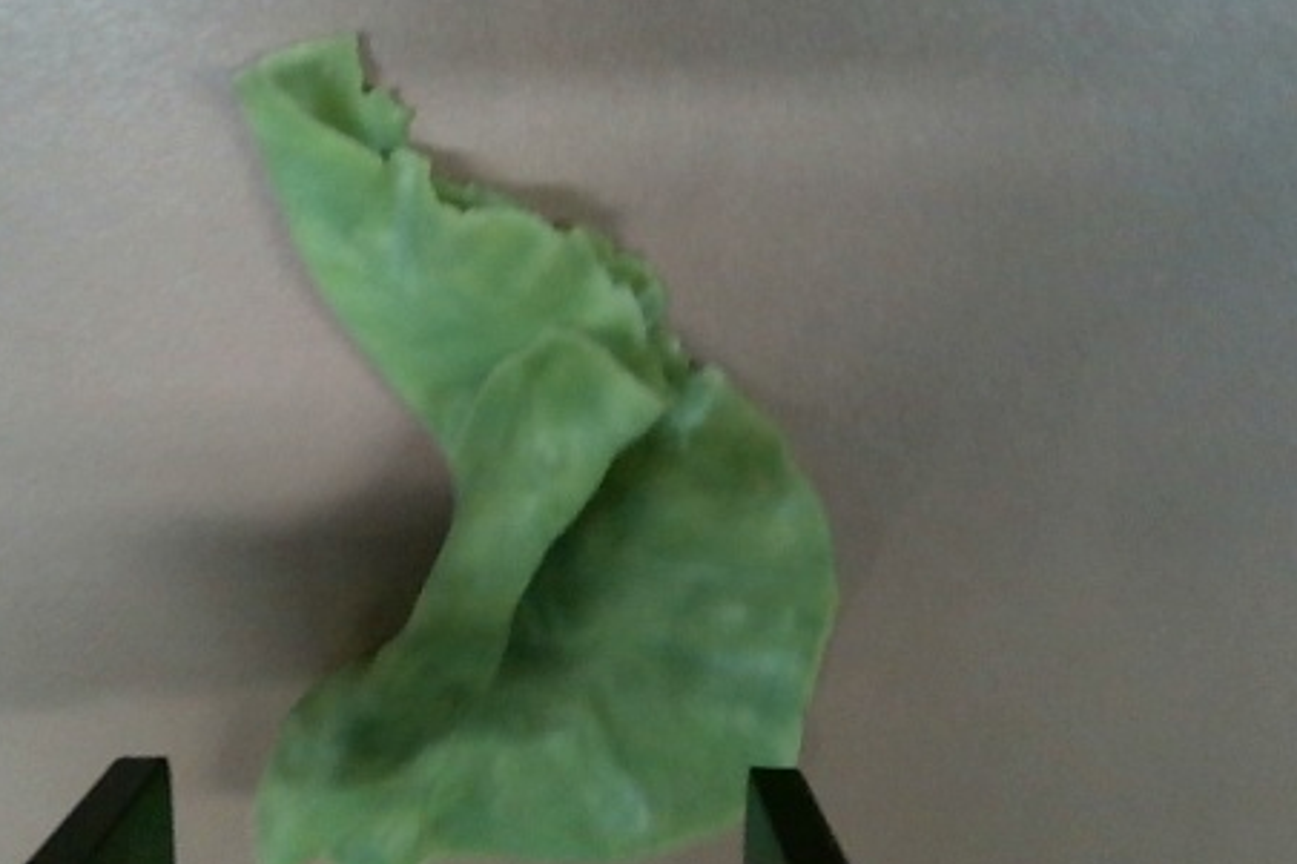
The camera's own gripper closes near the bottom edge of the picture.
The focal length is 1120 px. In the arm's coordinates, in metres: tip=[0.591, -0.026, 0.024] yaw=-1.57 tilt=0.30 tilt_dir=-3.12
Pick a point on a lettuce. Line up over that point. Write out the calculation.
Lettuce: at (606, 650)
Spot straight below the gripper: (464, 744)
Offset right in the picture ≈ 0.023 m
Offset up in the picture ≈ 0.015 m
Picture right, in the arm's axes = (cos(yaw), sin(yaw)) = (cos(-1.57), sin(-1.57)) = (0.001, -1.000)
Picture up, in the arm's axes = (-sin(yaw), cos(yaw)) = (1.000, 0.001)
Move = offset right × picture right + offset up × picture up = 0.023 × (0.001, -1.000) + 0.015 × (1.000, 0.001) = (0.015, -0.023) m
New position = tip + move = (0.591, -0.026) + (0.015, -0.023) = (0.606, -0.049) m
Distance to move = √(0.015² + (-0.023)²) = 0.027 m
Lined up to begin with (within 0.02 m)? 0.027 ≥ 0.02, so no
